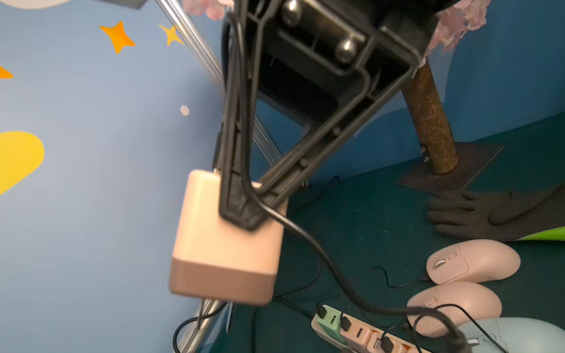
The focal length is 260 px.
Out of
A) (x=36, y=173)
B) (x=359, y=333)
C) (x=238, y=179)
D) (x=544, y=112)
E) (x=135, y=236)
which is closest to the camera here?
(x=238, y=179)

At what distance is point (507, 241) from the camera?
1.276ft

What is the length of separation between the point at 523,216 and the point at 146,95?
0.71 metres

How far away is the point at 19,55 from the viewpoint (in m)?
0.42

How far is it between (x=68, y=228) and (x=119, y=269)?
110 millimetres

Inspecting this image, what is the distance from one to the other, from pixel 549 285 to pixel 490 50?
391mm

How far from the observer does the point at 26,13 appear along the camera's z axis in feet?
1.46

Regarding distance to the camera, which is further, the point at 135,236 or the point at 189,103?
the point at 189,103

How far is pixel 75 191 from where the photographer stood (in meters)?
0.44

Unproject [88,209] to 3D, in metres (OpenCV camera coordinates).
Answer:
(-0.350, 0.057, 0.453)

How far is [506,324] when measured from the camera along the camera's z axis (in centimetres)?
29.7

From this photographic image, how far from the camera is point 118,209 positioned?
48.9cm

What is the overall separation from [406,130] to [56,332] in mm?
791

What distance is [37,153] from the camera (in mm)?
414

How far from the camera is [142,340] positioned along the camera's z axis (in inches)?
18.52

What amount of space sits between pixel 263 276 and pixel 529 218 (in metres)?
0.47

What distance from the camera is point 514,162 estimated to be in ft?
1.65

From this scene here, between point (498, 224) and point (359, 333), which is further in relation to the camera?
point (498, 224)

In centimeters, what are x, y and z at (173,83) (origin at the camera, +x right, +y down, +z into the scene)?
(-26.1, -20.3, 63.9)

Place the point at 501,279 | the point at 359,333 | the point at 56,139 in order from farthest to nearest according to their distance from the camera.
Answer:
the point at 56,139
the point at 501,279
the point at 359,333

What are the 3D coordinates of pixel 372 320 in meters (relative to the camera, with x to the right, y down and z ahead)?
(0.142, 0.216, 0.410)

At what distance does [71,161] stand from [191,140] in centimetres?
25.3
